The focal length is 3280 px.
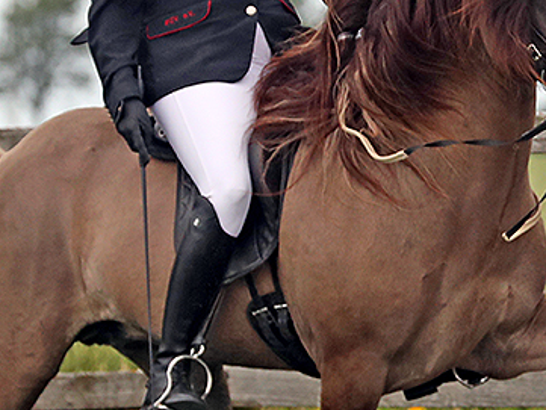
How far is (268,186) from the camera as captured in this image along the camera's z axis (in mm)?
9786

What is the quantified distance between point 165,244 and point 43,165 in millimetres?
1009

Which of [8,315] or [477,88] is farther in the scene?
[8,315]

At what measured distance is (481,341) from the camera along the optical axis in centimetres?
950

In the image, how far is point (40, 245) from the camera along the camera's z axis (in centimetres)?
1090

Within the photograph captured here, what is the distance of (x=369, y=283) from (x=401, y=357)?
0.32 metres

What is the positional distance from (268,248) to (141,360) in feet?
6.52

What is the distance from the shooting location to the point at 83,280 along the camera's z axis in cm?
1081

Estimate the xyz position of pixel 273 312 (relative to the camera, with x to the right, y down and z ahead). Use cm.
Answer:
(0, 32, 985)

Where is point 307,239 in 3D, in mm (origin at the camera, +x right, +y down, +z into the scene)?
(101, 101, 9486)

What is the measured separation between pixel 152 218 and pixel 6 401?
1.13 metres

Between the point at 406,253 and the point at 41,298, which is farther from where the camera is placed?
the point at 41,298

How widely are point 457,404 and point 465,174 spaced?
432cm

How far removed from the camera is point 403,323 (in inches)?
361

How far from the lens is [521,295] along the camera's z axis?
9350mm

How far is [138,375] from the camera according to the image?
13680 millimetres

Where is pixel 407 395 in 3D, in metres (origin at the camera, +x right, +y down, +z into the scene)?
(0.41, 0.58, 10.02)

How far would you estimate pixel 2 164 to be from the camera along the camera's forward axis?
11267 mm

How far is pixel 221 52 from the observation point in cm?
999

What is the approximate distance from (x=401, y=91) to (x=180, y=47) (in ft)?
3.31
